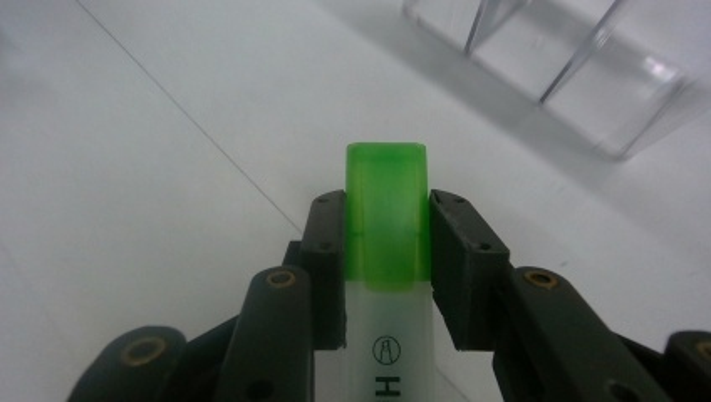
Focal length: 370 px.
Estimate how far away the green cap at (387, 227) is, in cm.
9.6
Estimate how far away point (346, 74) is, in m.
0.17
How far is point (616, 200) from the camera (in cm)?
14.8
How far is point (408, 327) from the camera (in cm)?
8.4
